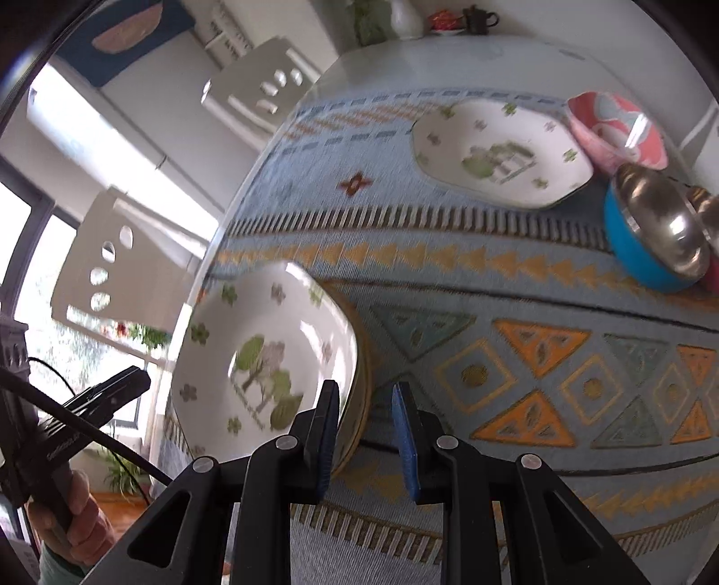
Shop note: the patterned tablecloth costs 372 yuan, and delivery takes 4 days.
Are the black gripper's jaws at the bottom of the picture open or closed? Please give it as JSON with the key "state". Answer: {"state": "open"}
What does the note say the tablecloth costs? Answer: The tablecloth costs 372 yuan.
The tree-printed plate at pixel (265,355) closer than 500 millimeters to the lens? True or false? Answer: true
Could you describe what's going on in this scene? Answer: A table covered with a blue-grey cloth with geometric patterns is set with white plates decorated with green trees and flowers, along with a few colourful bowls. White chairs stand along the left side near a bright window. A black gripper reaches in from the bottom, and a hand holding another device is visible at the lower left.
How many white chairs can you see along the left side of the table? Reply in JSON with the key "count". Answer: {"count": 2}
